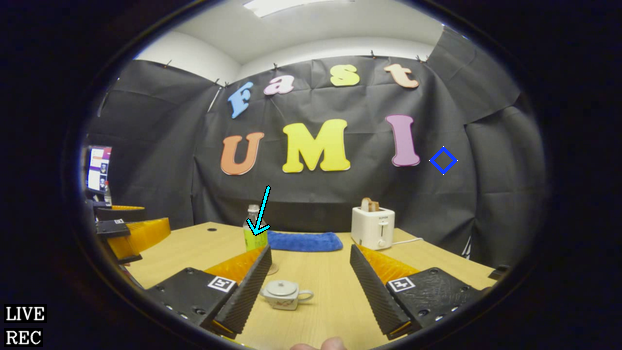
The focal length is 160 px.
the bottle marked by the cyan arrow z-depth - 348 mm.
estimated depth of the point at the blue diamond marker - 590 mm.
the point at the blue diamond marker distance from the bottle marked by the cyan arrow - 900 mm.
